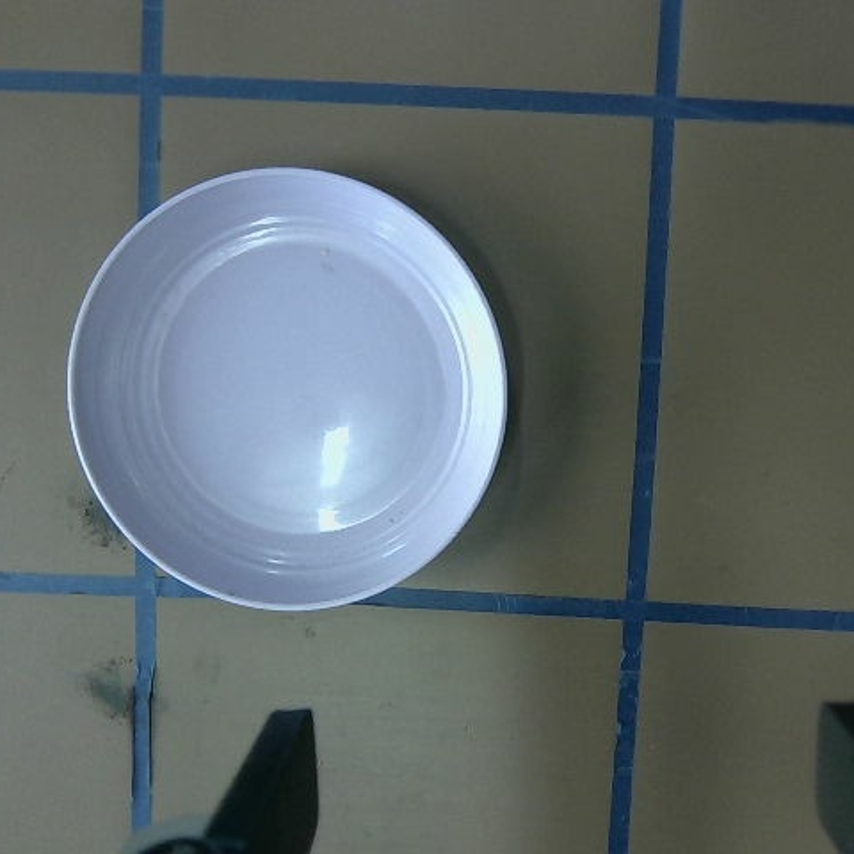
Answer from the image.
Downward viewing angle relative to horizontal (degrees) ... 82
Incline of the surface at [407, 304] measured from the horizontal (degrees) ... 7
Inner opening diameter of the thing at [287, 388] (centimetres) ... 19.2
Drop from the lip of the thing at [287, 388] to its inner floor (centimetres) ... 2.3
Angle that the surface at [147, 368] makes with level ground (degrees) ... 23
